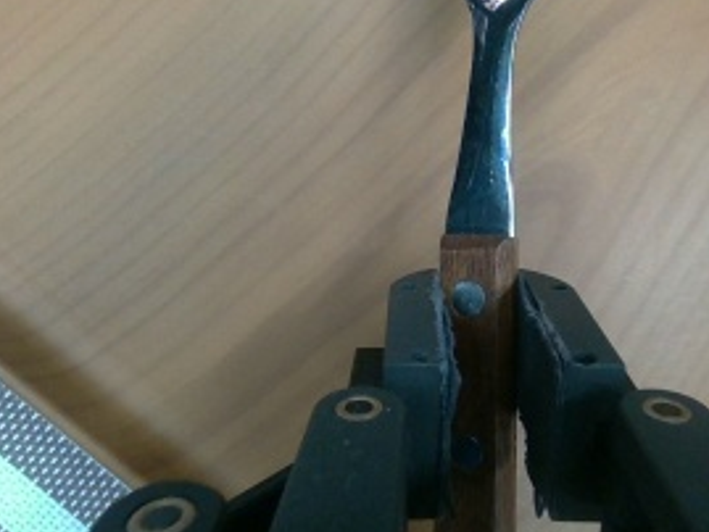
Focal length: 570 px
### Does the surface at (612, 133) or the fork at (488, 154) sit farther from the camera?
The surface at (612, 133).

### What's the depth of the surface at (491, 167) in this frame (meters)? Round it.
0.09 meters.

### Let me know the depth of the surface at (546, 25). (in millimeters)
133 millimeters.

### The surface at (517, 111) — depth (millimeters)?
132 millimeters.

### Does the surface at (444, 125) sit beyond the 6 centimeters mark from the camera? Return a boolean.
True

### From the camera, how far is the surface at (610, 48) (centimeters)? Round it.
13 centimeters.

